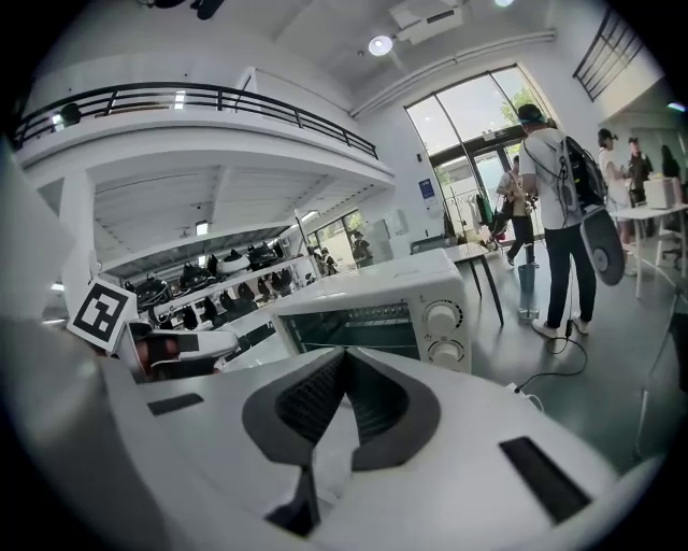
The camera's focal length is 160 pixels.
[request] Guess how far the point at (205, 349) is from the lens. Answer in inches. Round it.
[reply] 5 inches
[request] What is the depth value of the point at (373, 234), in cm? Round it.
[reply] 452 centimetres
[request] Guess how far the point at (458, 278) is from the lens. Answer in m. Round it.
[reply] 0.18 metres
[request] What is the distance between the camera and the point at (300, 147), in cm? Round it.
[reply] 182 centimetres
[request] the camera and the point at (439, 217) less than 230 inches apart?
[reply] yes
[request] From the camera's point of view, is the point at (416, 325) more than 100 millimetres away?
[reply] yes
